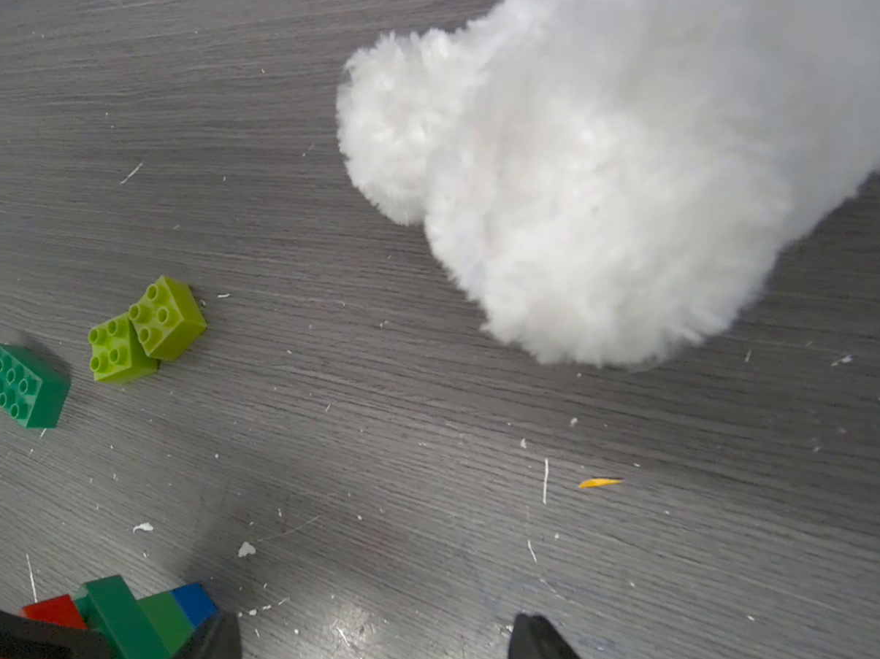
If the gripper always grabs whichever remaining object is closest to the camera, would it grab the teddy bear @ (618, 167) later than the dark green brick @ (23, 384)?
no
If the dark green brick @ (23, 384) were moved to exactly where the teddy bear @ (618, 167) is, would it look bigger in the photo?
yes
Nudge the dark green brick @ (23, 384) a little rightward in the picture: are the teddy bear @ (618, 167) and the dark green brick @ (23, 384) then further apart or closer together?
closer together
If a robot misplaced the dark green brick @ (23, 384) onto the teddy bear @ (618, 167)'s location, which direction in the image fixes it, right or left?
left
